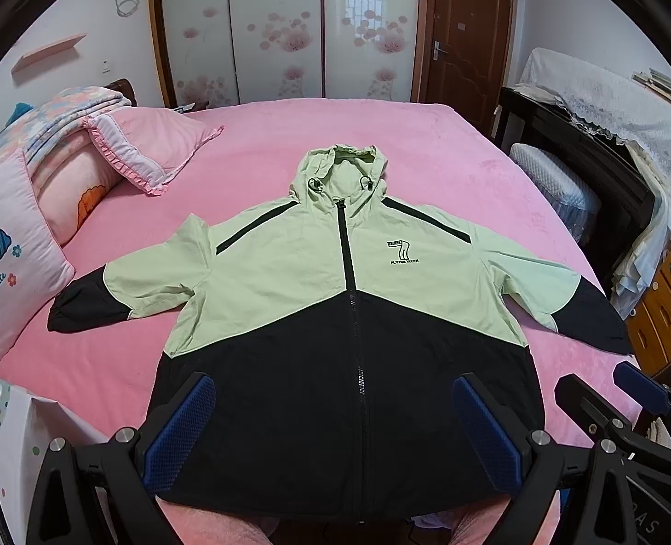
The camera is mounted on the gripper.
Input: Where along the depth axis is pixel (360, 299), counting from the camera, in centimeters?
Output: 42.3
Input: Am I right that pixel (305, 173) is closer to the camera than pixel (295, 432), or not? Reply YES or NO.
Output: NO
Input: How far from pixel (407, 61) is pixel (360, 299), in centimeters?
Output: 217.5
